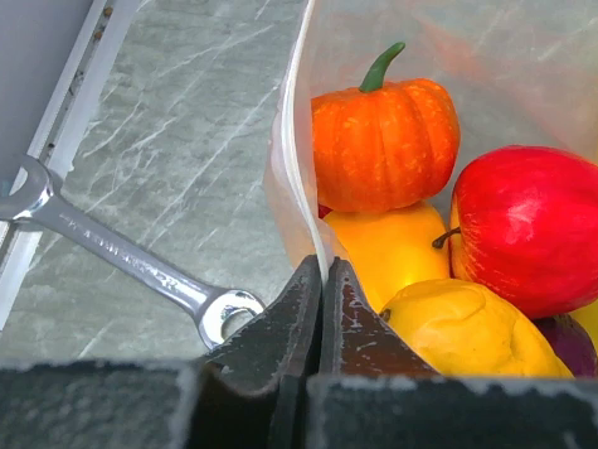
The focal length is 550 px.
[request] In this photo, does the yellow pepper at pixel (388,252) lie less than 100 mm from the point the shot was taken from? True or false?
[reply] false
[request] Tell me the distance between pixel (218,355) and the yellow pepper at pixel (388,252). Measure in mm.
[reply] 160
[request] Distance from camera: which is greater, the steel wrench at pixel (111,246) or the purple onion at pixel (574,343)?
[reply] steel wrench
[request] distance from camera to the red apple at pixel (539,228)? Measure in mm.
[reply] 205
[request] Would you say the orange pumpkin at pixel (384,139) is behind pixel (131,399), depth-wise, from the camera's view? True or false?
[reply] true
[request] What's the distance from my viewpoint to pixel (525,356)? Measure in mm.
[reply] 171
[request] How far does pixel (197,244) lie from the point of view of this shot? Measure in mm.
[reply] 374
